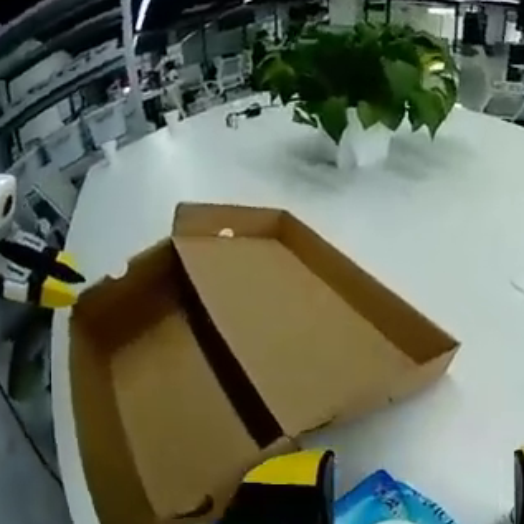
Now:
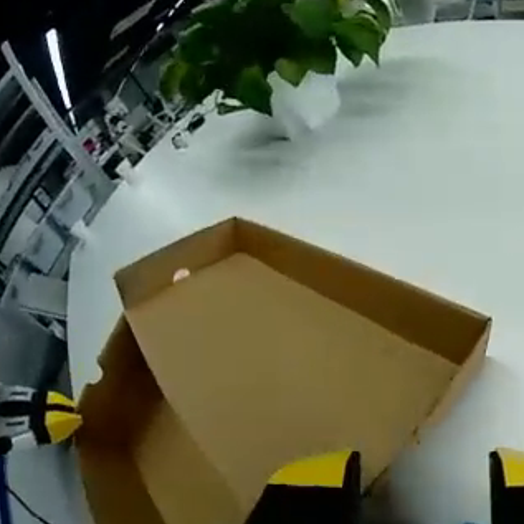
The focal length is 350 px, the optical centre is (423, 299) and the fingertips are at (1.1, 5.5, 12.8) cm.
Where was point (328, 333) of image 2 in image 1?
[336, 317]
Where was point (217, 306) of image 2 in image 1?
[253, 268]
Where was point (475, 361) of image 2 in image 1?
[435, 369]
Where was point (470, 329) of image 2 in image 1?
[440, 345]
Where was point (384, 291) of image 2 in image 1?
[384, 301]
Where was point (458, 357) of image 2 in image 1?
[420, 360]
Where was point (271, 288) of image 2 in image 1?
[297, 274]
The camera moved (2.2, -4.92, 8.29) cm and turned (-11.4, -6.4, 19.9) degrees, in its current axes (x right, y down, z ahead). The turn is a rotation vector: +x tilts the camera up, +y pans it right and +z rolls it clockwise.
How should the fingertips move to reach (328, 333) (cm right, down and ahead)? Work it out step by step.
In image 1: (336, 317)
Lens distortion: small
Without the rotation = (336, 317) rotated by (11.4, 6.4, -19.9) degrees = (375, 270)
Shift in y = 270 - 333 = -63 px
Pixels from centre = 270 - 299 = -29 px
Depth = (focal length * move down - pixels from centre * move ahead) / shift = (350 * (-4.92) - (-29) * 8.29) / (-63) = (-1722 - (-240.41)) / (-63) = -1481.59 / (-63) = 23.5 cm
Right of the camera ≈ -6.6 cm
Down from the camera ≈ 2.3 cm
From the fingertips = (right, down, depth) - fingertips = (-6.6, 2.3, 23.5) - (1.1, 5.5, 12.8) = (-7.7, -3.2, 10.7) cm
Between the fingers? no
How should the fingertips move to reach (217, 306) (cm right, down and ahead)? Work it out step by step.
In image 1: (253, 268)
Lens distortion: too large to triangulate
Depth by eye ≈ 26.0 cm
Right of the camera ≈ -17.5 cm
Down from the camera ≈ 0.6 cm
From the fingertips = (right, down, depth) - fingertips = (-17.5, 0.6, 26.0) - (1.1, 5.5, 12.8) = (-18.6, -4.9, 13.2) cm
Between the fingers? no
